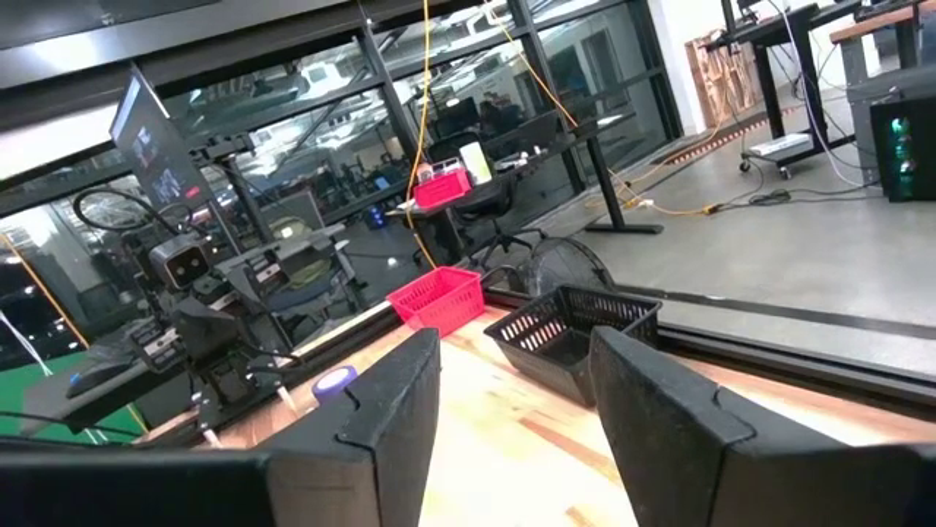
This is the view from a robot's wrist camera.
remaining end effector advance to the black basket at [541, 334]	37.1 cm
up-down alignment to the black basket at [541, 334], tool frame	down: 20.4 cm
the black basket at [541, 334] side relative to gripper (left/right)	right
